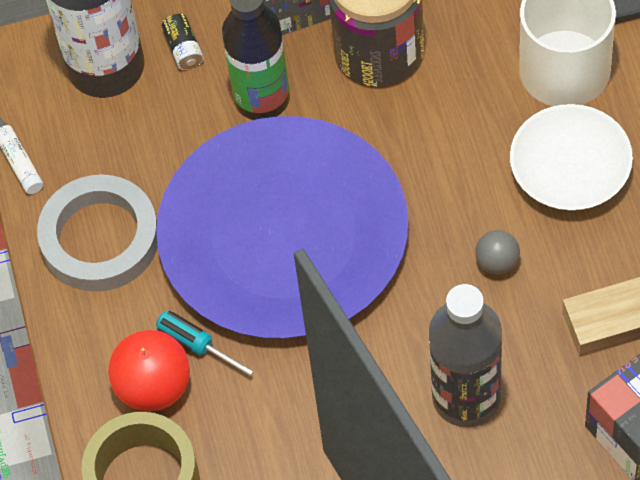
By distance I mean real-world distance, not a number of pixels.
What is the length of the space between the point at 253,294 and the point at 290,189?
11.4 centimetres

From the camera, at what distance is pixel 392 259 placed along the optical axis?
2.183m

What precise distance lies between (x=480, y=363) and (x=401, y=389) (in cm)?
14.8

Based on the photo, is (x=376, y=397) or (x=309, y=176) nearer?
(x=376, y=397)

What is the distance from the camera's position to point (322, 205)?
7.330 feet

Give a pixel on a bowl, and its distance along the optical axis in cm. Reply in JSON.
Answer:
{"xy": [571, 157], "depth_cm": 224.2}

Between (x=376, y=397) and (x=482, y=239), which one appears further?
(x=482, y=239)

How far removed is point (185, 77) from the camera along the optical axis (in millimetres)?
2315

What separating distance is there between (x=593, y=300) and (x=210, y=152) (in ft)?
1.270

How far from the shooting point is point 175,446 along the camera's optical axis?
209.9 cm

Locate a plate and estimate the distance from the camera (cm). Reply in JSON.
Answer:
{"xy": [276, 213], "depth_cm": 223.3}

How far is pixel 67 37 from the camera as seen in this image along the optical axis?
2.228 m

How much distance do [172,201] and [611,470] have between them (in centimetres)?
47.6

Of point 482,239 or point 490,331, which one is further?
point 482,239

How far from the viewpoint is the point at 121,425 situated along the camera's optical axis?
209.2 cm

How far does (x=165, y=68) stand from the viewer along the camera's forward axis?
2321 mm

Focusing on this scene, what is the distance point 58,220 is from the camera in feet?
7.301

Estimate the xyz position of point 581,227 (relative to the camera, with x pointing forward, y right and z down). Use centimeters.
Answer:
(221.1, 24.1, -1.2)

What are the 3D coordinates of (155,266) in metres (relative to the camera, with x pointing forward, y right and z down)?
(2.219, -0.152, 0.025)
